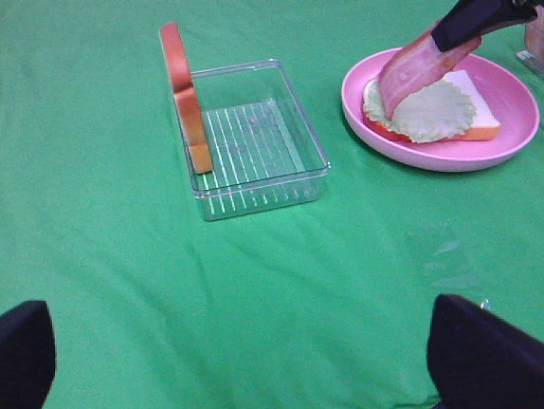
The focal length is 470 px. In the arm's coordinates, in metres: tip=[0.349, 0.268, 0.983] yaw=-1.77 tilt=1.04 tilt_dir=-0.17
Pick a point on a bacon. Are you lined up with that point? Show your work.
Bacon: at (418, 65)
Spot straight below the gripper: below the picture
Offset right in the picture ≈ 0.168 m
Offset up in the picture ≈ 0.343 m
Picture right, in the arm's axes = (cos(yaw), sin(yaw)) = (cos(-1.77), sin(-1.77)) = (-0.198, -0.980)
Picture up, in the arm's axes = (-sin(yaw), cos(yaw)) = (0.980, -0.198)
Move = offset right · picture right + offset up · picture up = 0.168 · (-0.198, -0.980) + 0.343 · (0.980, -0.198) = (0.303, -0.233) m
Target = tip + move = (0.349, 0.268) + (0.303, -0.233) = (0.652, 0.035) m
Length of the move = √(0.303² + (-0.233)²) = 0.382 m
Lined up (within 0.02 m)? 0.382 ≥ 0.02, so no
